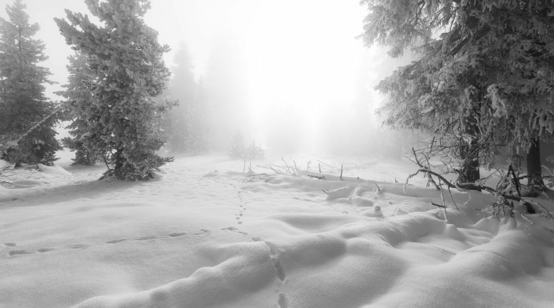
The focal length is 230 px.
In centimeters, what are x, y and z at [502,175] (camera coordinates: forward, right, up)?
(377, 369, -35)

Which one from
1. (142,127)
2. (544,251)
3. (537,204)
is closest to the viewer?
(544,251)

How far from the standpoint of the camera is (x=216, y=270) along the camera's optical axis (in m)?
1.97

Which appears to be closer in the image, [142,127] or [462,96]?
[462,96]

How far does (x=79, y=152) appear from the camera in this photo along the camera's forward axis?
14227 millimetres

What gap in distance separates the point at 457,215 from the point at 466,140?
2.45 meters

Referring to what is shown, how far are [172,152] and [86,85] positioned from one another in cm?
1907

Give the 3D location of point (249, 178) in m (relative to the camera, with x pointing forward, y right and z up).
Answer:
(7.74, -0.92, -0.83)

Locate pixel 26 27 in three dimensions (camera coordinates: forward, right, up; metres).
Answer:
(14.00, -15.17, 7.62)

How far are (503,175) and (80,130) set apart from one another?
59.5ft

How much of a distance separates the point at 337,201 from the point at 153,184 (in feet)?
19.9

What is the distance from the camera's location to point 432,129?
634 cm

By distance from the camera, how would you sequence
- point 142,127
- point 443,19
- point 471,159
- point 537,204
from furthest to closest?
point 142,127, point 443,19, point 471,159, point 537,204

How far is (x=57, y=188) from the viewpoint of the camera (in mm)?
7180

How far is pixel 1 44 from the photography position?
12852 mm

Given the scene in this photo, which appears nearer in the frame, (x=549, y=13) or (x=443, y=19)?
(x=549, y=13)

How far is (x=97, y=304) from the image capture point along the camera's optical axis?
61.9 inches

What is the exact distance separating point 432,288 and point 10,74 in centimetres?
2061

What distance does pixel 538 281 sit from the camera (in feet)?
7.01

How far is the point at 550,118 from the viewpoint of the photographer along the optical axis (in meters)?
4.52

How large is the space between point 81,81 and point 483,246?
10439mm

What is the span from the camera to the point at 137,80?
7945mm

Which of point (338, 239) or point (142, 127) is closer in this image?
point (338, 239)
